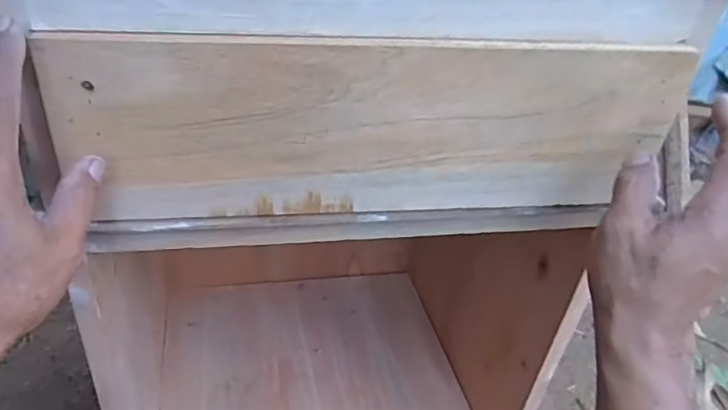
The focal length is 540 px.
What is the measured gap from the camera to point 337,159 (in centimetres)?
35.9

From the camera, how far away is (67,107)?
0.300 metres

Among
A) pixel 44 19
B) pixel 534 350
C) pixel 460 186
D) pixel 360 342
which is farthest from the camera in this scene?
pixel 360 342

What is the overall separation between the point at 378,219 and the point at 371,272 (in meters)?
0.592

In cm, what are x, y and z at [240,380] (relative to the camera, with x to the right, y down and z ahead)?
(-17.5, 24.8, 74.1)

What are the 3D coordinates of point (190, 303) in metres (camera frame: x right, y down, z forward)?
(-0.279, 0.158, 0.841)

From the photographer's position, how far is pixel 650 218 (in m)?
0.325

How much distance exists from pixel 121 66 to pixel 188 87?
37 mm

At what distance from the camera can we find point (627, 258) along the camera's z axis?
32.1cm

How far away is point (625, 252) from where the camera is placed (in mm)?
323

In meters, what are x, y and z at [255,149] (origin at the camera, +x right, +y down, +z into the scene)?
(-0.069, -0.035, 0.342)

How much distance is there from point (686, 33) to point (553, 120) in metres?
0.112

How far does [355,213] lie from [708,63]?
79.17 inches

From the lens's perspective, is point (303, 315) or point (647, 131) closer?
point (647, 131)

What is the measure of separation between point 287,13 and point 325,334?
59.5cm

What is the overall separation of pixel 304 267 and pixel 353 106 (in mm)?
634

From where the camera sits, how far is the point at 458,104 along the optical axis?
14.21 inches

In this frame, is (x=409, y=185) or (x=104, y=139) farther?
(x=409, y=185)

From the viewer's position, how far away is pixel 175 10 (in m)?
0.304

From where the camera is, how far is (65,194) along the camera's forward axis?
0.888 feet

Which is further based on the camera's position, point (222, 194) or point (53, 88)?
point (222, 194)

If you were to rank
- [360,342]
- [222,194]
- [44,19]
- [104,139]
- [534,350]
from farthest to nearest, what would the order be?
[360,342] > [534,350] > [222,194] > [104,139] > [44,19]

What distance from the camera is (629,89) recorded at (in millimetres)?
389
